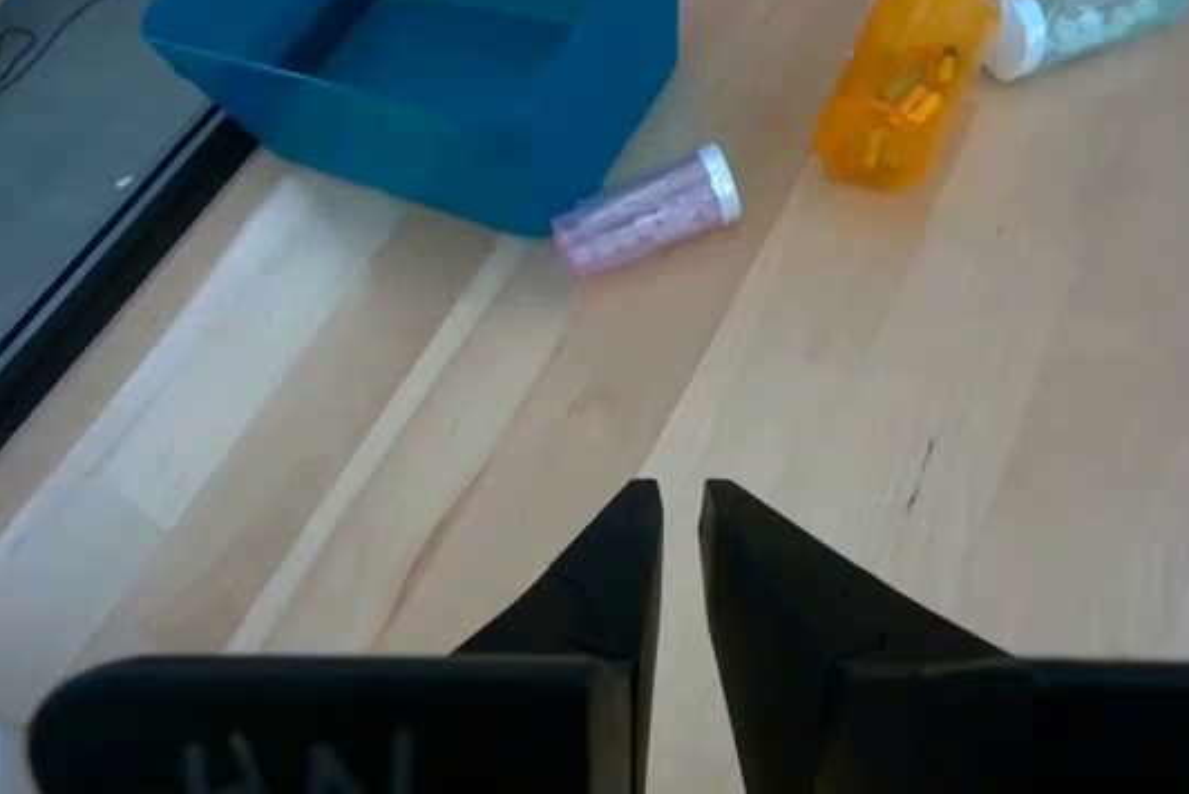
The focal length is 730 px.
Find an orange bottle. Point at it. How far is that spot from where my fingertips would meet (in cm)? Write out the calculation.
Where the fingertips would meet: pixel (677, 526), depth ≈ 11.0 cm
Orange bottle: pixel (908, 90), depth ≈ 23.4 cm
Ahead = object depth - fingertip depth = 23.4 - 11.0 = 12.4 cm
Right of the fingertips ≈ 8.7 cm
Down from the fingertips ≈ -12.0 cm
Distance = √(ahead² + right² + down²) = √(12.4² + 8.7² + (-12.0)²) = 19.3 cm
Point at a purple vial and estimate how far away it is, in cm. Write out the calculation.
Pixel: (647, 206)
Edge pixels: (563, 255), (731, 177)
Size in pixels = √((731 - 563)² + (255 - 177)²) = 185 px
True size ≈ 6.2 cm
Distance from the camera = focal length × true size / size in pixels = 730 × 6.2 / 185 = 24.5 cm
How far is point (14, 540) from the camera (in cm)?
25.7
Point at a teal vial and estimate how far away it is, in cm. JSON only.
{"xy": [1073, 23], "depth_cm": 24.5}
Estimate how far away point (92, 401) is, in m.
0.282
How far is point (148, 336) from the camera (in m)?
0.293
